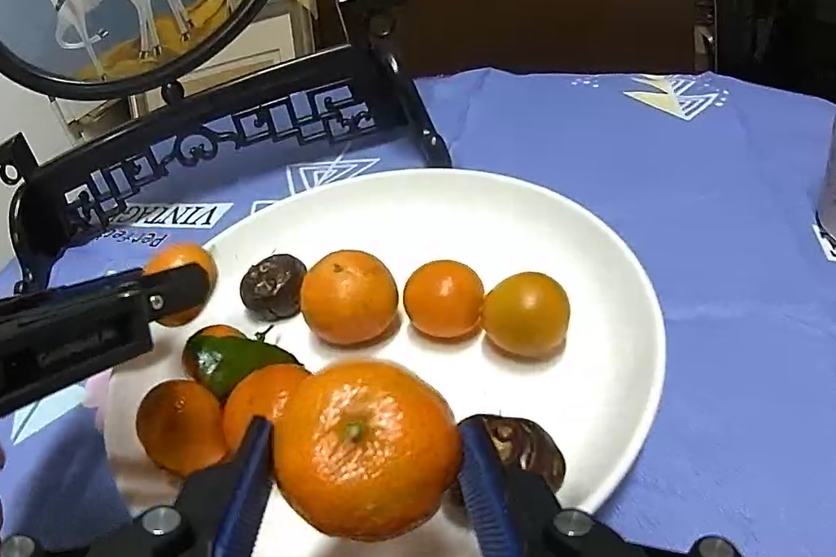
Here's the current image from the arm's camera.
Estimate the orange at x=365, y=437's real width, not how big it looks in the image.
=> About 4.2 centimeters.
Depth check: which is nearer the camera, the white oval plate at x=597, y=398 or the orange at x=365, y=437?
=> It's the orange.
